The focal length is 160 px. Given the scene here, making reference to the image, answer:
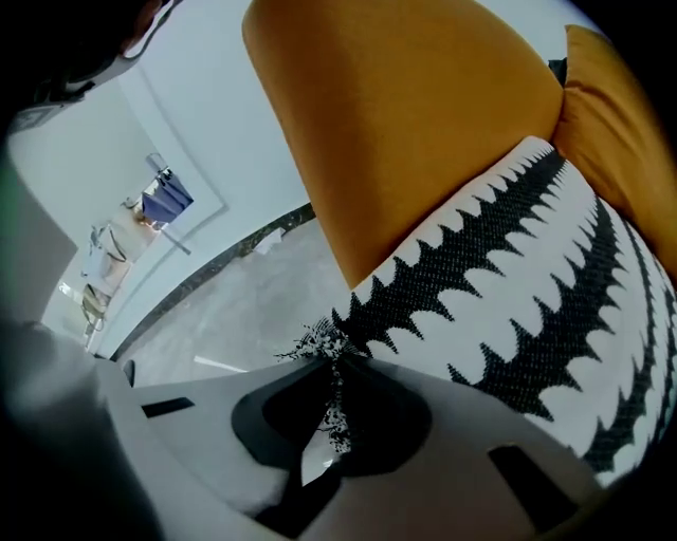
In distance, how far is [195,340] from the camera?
0.50 meters

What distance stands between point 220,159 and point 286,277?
52.9cm

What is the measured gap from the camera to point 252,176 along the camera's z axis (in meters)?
0.56

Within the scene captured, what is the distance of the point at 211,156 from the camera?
1.420ft

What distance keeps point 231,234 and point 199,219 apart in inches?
6.29

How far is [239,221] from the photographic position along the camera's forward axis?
0.65m

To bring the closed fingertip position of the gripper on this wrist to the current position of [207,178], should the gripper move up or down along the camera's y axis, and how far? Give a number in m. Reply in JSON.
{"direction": "up", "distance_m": 0.410}

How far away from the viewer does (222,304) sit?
0.57 meters

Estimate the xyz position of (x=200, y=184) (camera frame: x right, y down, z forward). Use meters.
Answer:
(-0.541, -0.335, 0.476)

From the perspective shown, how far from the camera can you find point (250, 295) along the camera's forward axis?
0.57 m

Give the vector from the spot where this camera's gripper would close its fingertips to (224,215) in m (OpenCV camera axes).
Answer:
(-0.487, -0.291, 0.496)

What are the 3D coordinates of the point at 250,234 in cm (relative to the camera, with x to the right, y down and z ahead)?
(-40.9, -16.4, 69.3)

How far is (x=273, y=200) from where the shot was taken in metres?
0.66

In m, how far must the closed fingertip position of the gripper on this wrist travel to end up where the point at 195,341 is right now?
0.73

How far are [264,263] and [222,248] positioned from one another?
0.879 feet

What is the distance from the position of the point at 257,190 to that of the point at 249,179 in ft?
0.20

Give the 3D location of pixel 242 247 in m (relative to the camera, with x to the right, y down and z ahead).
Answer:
(-0.448, -0.100, 0.696)

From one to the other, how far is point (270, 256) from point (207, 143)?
518mm

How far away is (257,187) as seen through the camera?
595 mm

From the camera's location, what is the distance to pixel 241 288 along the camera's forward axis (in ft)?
1.96

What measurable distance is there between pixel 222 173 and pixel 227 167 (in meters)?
0.03
